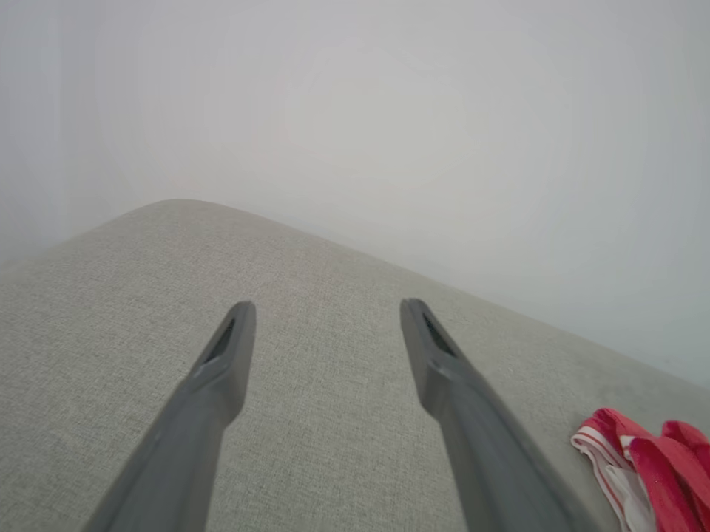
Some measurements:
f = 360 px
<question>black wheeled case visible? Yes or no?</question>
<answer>no</answer>
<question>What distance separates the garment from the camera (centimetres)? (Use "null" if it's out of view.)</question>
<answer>24.2 centimeters</answer>
